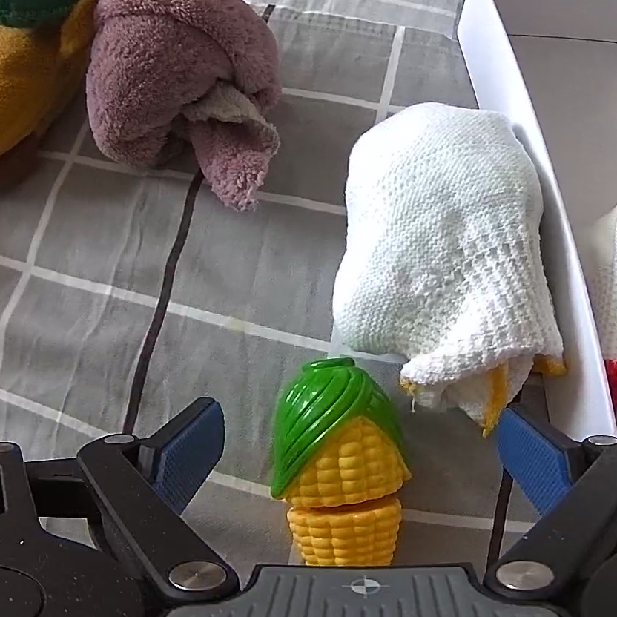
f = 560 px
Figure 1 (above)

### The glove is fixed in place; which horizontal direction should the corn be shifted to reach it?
right

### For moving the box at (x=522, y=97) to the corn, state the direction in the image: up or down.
down

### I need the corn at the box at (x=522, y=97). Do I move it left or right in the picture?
right

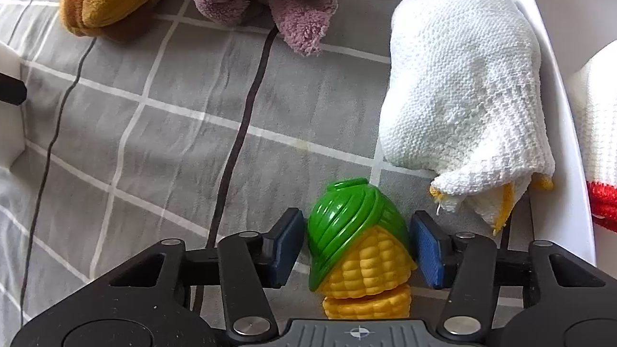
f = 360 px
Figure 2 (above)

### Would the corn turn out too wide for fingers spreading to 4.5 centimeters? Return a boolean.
False

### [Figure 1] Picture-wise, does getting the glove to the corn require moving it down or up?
down

